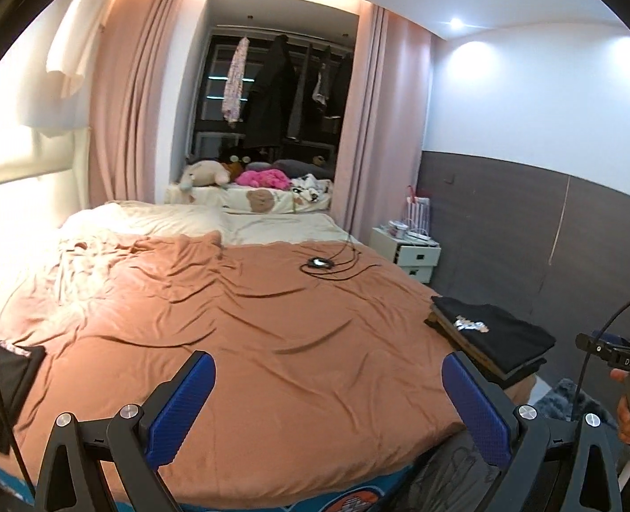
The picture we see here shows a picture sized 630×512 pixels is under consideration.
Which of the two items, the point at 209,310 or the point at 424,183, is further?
the point at 424,183

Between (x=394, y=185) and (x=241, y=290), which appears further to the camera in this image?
(x=394, y=185)

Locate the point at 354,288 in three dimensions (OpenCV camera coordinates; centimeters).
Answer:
(13.5, 10.9, 92.7)

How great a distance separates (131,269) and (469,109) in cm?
227.3

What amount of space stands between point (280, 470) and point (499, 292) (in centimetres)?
163.2

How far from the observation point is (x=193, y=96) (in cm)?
220.6

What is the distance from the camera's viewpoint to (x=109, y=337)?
0.504 m

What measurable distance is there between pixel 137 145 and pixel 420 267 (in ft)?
7.096

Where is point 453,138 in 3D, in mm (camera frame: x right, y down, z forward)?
(1047, -922, 1795)

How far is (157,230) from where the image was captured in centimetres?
109.1

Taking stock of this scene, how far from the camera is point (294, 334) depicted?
651 millimetres

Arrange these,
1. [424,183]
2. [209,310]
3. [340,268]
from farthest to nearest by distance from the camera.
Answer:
[424,183] → [340,268] → [209,310]

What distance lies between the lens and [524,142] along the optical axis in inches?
49.33

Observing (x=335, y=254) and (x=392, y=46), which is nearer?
(x=335, y=254)

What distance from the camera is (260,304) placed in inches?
30.46

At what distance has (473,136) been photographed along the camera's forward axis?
1620mm

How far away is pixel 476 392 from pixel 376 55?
218.8 centimetres

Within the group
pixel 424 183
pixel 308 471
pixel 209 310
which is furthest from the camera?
pixel 424 183

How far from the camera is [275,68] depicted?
180.7cm

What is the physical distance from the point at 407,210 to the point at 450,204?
0.340m

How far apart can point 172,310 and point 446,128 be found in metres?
2.190

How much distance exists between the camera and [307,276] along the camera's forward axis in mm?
958

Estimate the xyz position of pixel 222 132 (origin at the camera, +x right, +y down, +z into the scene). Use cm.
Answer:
(-92.0, -123.4, 244.8)
